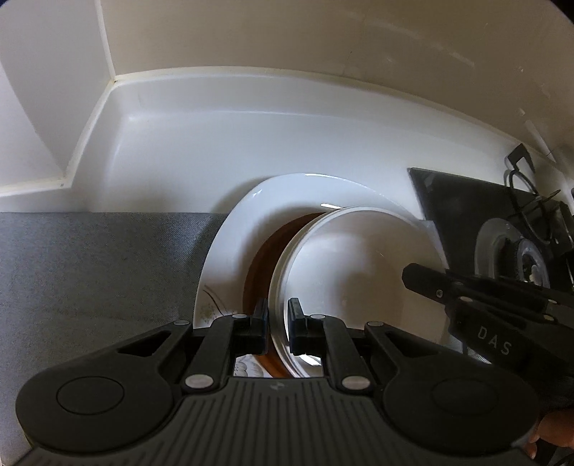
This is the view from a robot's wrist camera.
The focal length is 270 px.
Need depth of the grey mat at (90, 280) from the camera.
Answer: ~18.0 cm
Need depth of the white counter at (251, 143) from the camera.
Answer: ~27.3 cm
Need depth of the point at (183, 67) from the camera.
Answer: ~23.4 cm
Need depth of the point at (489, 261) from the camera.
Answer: ~26.1 cm
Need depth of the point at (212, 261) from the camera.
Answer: ~17.8 cm
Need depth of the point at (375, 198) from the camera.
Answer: ~22.1 cm
